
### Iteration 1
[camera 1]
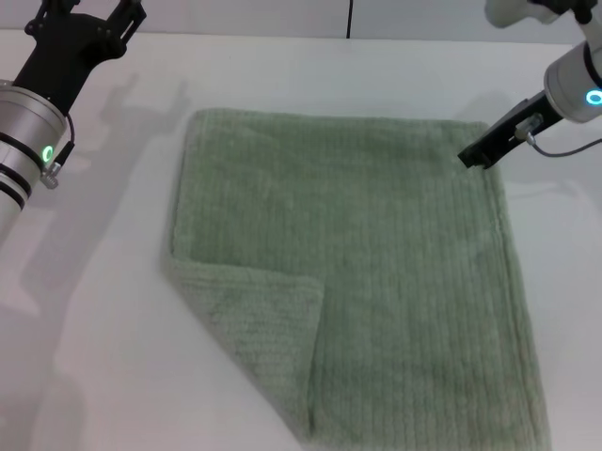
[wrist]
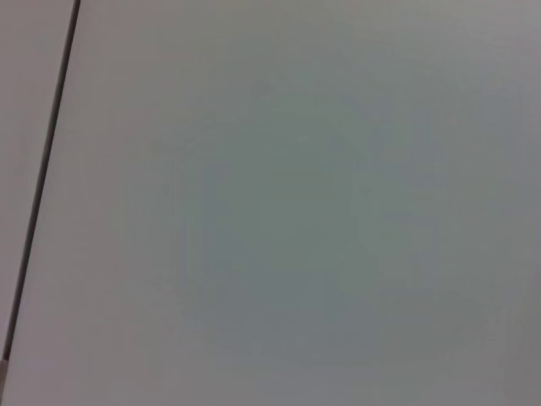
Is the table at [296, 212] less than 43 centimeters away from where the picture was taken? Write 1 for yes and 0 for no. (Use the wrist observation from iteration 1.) 1

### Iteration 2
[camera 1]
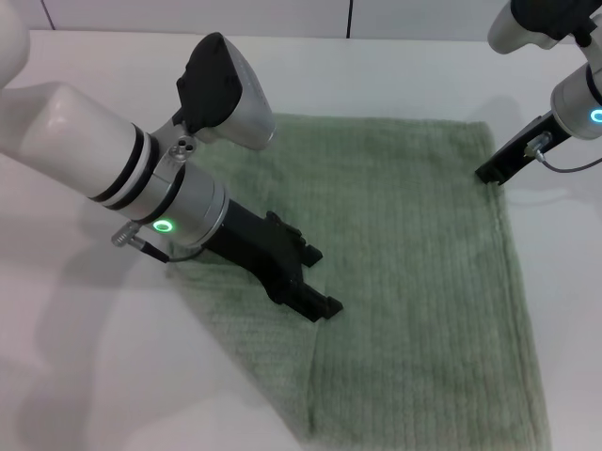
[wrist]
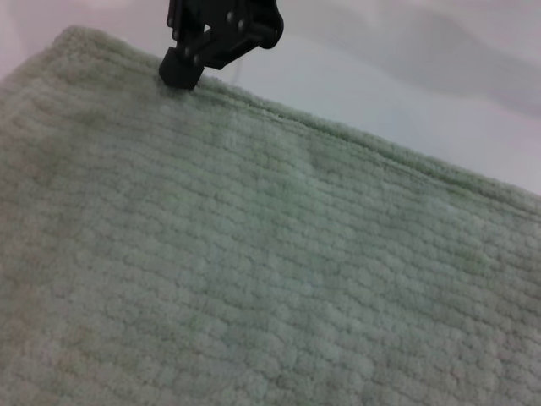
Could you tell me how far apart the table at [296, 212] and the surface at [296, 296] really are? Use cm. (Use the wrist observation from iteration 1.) Roughly 5.6 centimeters
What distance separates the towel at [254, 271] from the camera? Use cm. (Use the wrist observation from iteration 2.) Roughly 24.8 centimeters
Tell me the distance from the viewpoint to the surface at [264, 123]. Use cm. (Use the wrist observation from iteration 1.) Roughly 35.0 centimeters
